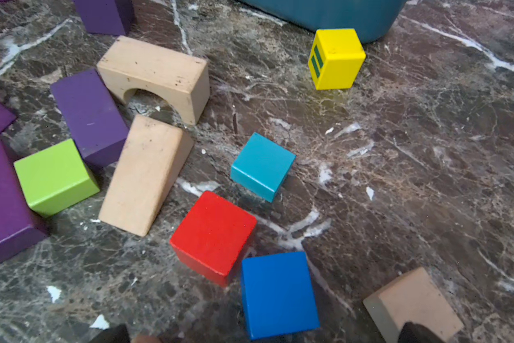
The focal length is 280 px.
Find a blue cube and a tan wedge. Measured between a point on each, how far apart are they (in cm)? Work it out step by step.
Blue cube: at (278, 293), depth ≈ 11.7 cm
Tan wedge: at (146, 174), depth ≈ 15.3 cm
Gap across the image ≈ 8.5 cm
Depth gap = 15.3 - 11.7 = 3.6 cm
Straight-line distance = √(gap across the image² + depth gap²) = √(8.5² + 3.6²) = 9.2 cm
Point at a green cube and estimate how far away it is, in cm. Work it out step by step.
Position in the image: (54, 176)
Edges: (41, 151), (68, 207)
Span in the image = √((68 - 41)² + (207 - 151)²) = 62 px
True span ≈ 3.2 cm
Depth = focal length × true span / span in the image = 280 × 3.2 / 62 = 14.5 cm
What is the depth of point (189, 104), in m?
0.17
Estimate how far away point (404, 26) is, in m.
0.26
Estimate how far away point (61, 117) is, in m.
0.18
